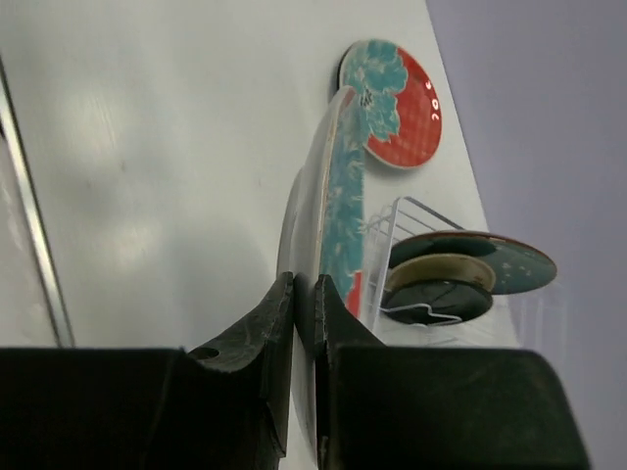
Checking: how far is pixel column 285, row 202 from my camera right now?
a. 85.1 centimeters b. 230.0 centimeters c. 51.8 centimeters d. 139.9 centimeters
c
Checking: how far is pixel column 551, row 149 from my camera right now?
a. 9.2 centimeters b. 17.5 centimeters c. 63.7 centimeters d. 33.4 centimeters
c
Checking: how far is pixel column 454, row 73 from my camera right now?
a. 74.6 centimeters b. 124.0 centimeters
a
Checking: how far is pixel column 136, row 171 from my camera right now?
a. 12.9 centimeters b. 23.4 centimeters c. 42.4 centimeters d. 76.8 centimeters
c
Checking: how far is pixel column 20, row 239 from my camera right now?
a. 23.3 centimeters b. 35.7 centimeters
b
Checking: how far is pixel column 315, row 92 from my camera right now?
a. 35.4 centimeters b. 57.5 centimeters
b
